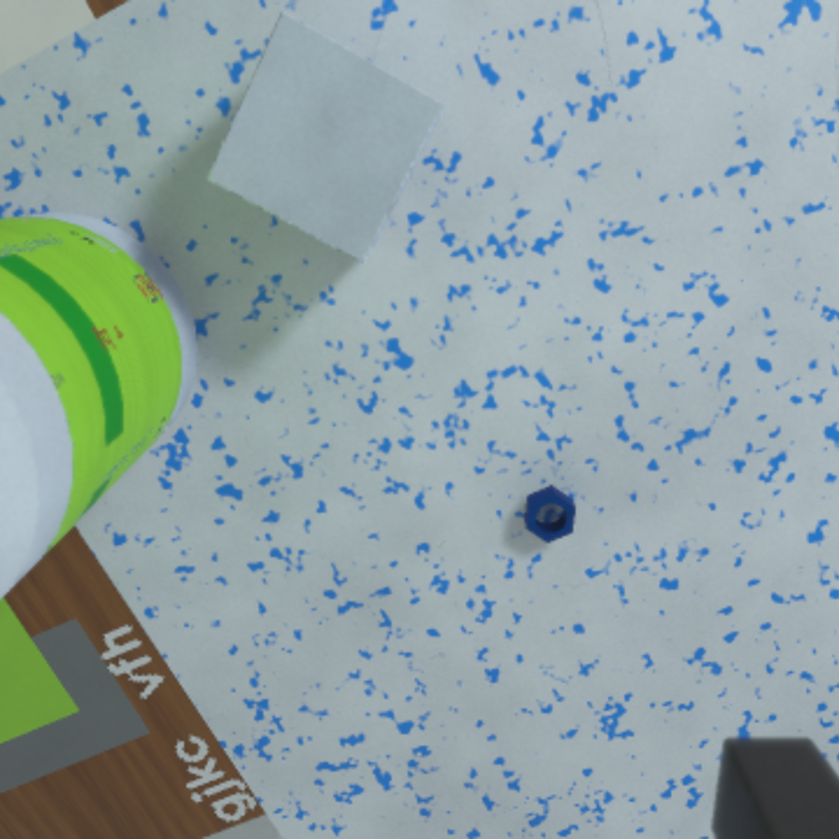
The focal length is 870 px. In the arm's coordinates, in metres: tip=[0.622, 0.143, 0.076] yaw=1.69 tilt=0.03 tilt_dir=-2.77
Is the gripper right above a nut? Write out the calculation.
Nut: pixel (548, 527)
Where the gripper would land: (403, 389)
Offset right in the picture ≈ 0.040 m
Offset up in the picture ≈ -0.038 m
Picture right, in the arm's axes = (cos(yaw), sin(yaw)) = (cos(1.69), sin(1.69)) = (-0.119, 0.993)
Picture up, in the arm's axes = (-sin(yaw), cos(yaw)) = (-0.993, -0.119)
Move = offset right × picture right + offset up × picture up = 0.040 × (-0.119, 0.993) + (-0.038) × (-0.993, -0.119) = (0.033, 0.044) m
Goal = tip + move = (0.622, 0.143) + (0.033, 0.044) = (0.655, 0.187) m
Distance to move = √(0.033² + 0.044²) = 0.055 m
Lined up (within 0.02 m)? 0.055 ≥ 0.02, so no
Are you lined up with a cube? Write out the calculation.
Cube: pixel (325, 138)
Where the gripper would land: (403, 389)
Offset right in the picture ≈ -0.014 m
Offset up in the picture ≈ 0.064 m
Picture right, in the arm's axes = (cos(yaw), sin(yaw)) = (cos(1.69), sin(1.69)) = (-0.119, 0.993)
Picture up, in the arm's axes = (-sin(yaw), cos(yaw)) = (-0.993, -0.119)
Move = offset right × picture right + offset up × picture up = -0.014 × (-0.119, 0.993) + 0.064 × (-0.993, -0.119) = (-0.062, -0.022) m
Goal = tip + move = (0.622, 0.143) + (-0.062, -0.022) = (0.560, 0.121) m
Distance to move = √((-0.062)² + (-0.022)²) = 0.066 m
Lined up (within 0.02 m)? 0.066 ≥ 0.02, so no
